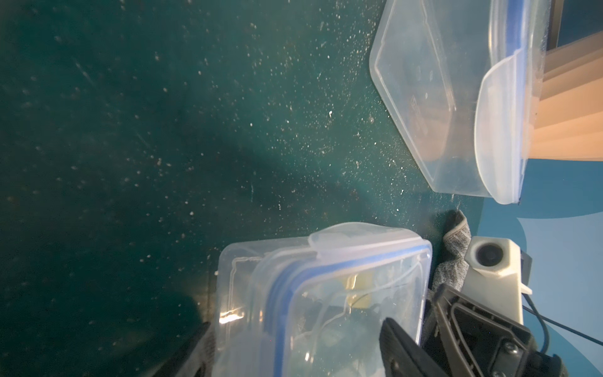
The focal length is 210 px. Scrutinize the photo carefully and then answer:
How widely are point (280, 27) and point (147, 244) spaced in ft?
0.376

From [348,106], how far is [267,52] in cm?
7.1

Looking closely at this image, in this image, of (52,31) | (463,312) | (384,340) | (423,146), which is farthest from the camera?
(423,146)

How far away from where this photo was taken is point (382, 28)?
168mm

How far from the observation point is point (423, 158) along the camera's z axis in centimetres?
25.7

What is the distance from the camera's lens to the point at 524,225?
22.09 inches

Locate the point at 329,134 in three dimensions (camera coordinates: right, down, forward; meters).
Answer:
(0.022, -0.044, 0.143)

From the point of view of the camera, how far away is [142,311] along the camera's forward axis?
0.273 feet

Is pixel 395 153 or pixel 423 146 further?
pixel 423 146

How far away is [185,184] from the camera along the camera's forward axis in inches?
3.46

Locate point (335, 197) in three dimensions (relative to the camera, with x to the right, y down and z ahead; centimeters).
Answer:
(2.7, -0.5, 15.4)

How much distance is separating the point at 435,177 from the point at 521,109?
0.156m

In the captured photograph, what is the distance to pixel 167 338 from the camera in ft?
0.295

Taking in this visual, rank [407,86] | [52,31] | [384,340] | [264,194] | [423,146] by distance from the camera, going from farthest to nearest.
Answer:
[423,146]
[407,86]
[264,194]
[384,340]
[52,31]

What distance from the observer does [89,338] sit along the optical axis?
7.3 cm

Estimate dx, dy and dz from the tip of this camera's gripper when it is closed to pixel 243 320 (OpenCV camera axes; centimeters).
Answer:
(-2.6, 0.0, 0.4)

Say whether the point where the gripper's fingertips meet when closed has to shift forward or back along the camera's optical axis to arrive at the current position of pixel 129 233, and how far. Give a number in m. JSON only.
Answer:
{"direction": "back", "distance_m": 0.018}

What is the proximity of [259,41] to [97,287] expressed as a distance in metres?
0.117

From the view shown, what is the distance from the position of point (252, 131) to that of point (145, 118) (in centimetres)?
4.4

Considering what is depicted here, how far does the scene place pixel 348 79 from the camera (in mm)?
150

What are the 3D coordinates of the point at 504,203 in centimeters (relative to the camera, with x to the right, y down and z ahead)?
(22.5, -0.2, 22.9)

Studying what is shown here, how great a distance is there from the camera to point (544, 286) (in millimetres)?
516

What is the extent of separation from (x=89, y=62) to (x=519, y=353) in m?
0.296

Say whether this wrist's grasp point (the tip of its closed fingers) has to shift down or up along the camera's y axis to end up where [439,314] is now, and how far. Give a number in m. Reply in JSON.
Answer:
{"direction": "down", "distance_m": 0.037}

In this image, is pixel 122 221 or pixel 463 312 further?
pixel 463 312

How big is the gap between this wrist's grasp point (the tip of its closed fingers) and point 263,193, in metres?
0.062
